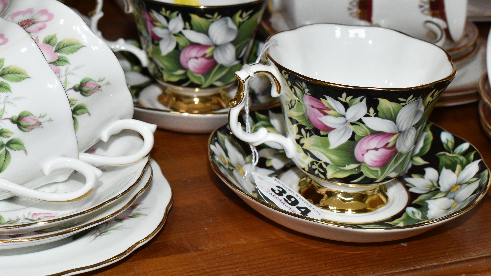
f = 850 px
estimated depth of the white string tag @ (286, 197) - 43.6cm.
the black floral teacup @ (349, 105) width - 9.4cm.
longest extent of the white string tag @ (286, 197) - 4.1cm.
